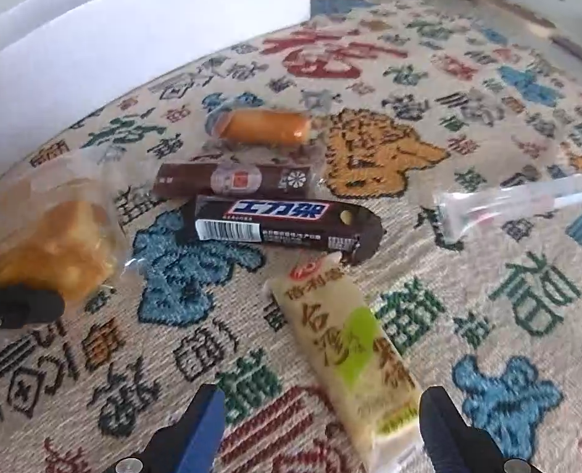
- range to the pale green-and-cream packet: 5.5 in
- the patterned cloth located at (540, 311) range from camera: 6.5 in
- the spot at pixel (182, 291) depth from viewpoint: 7.2 in
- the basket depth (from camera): No basket in view
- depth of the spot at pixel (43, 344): 6.6 in
